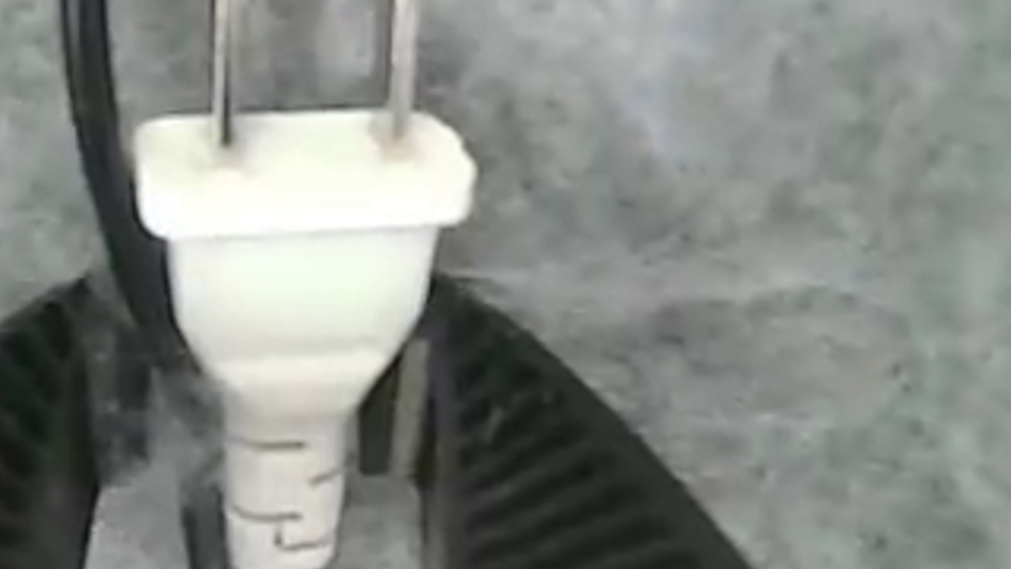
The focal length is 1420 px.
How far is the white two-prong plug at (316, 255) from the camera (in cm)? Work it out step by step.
Real size ~ 2.1 cm
Opposite edges: (171, 293), (462, 218)
Size in pixels = sqrt((462 - 171)**2 + (293 - 218)**2) = 301 px
Depth = focal length * real size / size in pixels = 1420 * 2.1 / 301 = 9.9 cm
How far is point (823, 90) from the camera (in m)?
0.113
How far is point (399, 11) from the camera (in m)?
0.106
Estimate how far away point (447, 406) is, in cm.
10.7
